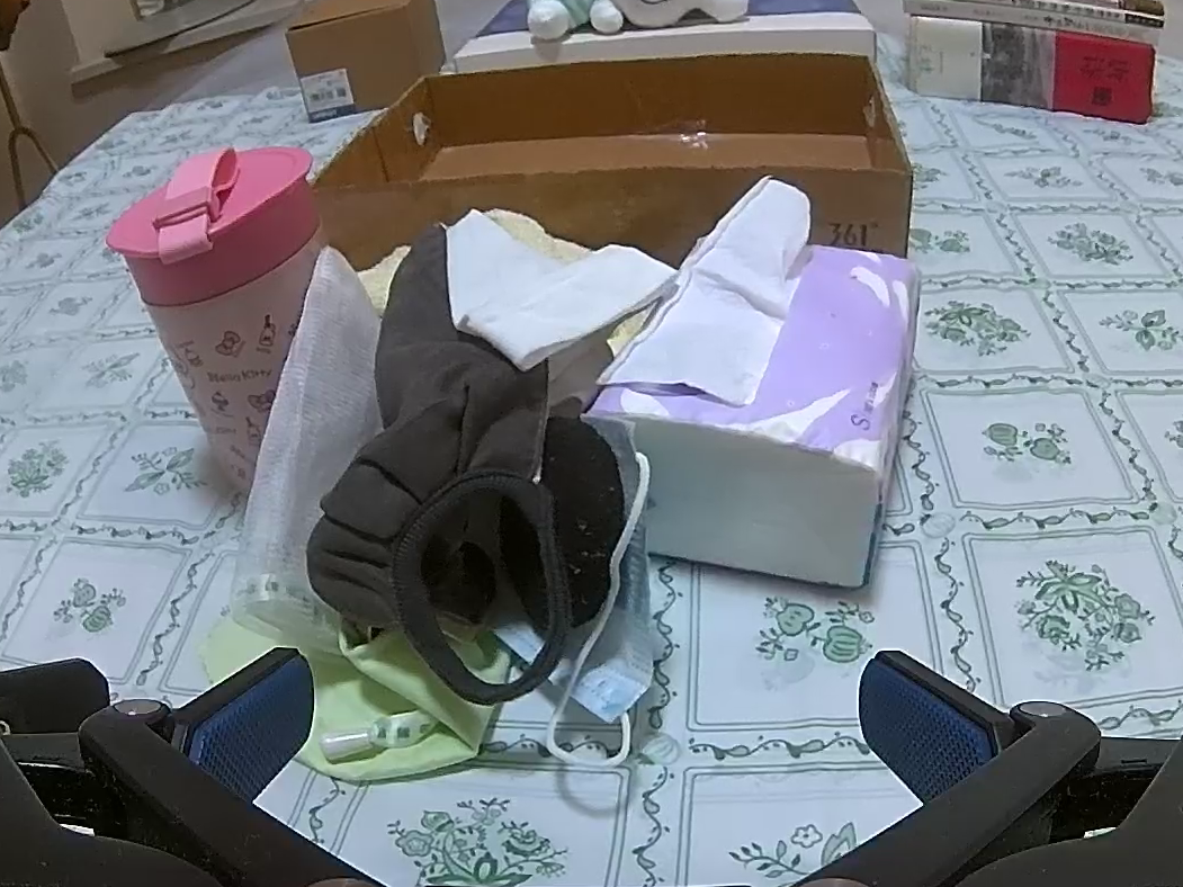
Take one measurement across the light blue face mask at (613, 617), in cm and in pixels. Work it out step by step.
Real span ≈ 9.8 cm
Opposite edges: (589, 764), (641, 455)
Span in pixels = √((641 - 589)² + (764 - 455)²) = 313 px
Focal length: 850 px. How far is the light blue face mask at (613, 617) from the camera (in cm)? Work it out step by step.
Depth = focal length · real span / span in pixels = 850 · 9.8 / 313 = 26.6 cm
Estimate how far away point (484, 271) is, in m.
0.289
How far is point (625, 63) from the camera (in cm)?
56.0
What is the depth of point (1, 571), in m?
0.345
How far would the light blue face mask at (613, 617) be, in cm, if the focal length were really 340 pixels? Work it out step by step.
Depth = focal length · real span / span in pixels = 340 · 9.8 / 313 = 10.6 cm
